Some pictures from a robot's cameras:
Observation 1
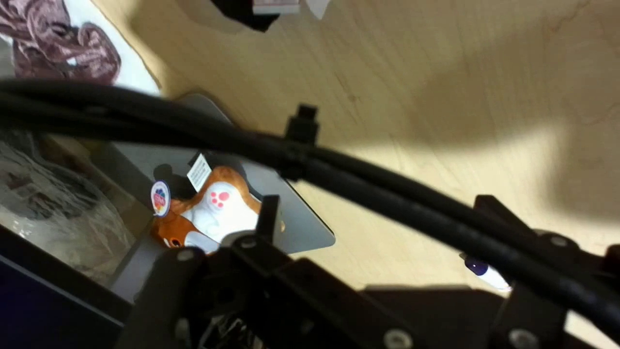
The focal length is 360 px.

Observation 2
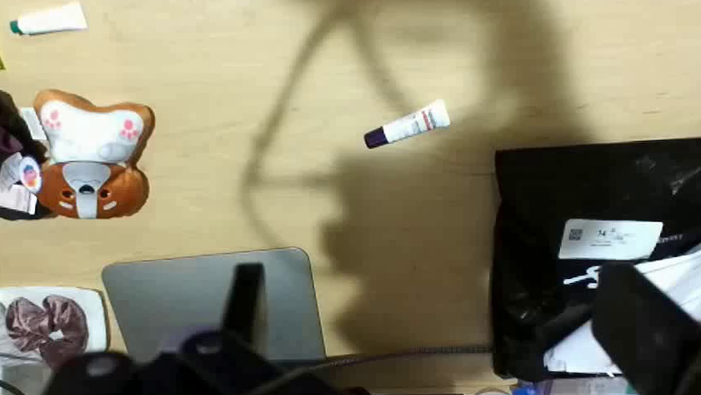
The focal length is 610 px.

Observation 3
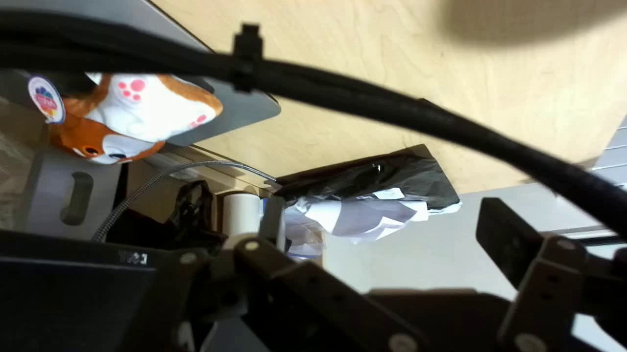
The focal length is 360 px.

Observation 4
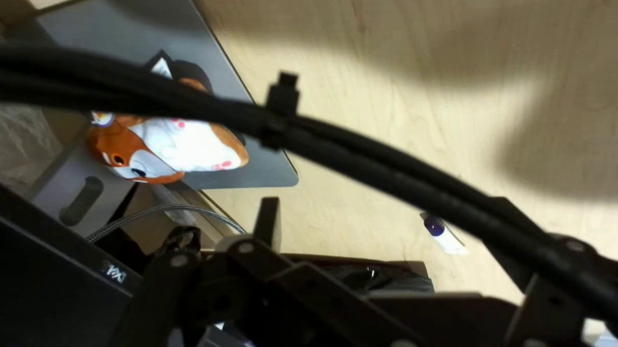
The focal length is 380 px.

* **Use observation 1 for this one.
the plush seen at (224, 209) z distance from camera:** 33 centimeters
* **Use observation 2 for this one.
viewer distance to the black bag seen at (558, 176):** 61 centimeters
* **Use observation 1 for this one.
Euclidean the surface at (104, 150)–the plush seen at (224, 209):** 17 centimeters
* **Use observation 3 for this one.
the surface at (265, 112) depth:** 38 centimeters
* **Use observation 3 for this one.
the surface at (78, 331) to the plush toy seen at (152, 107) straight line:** 16 centimeters
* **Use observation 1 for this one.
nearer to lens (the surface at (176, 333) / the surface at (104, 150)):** the surface at (176, 333)
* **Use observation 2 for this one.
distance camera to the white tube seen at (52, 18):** 57 centimeters
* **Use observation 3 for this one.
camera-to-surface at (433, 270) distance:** 137 centimeters
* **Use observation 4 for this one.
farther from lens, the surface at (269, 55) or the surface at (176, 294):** the surface at (269, 55)
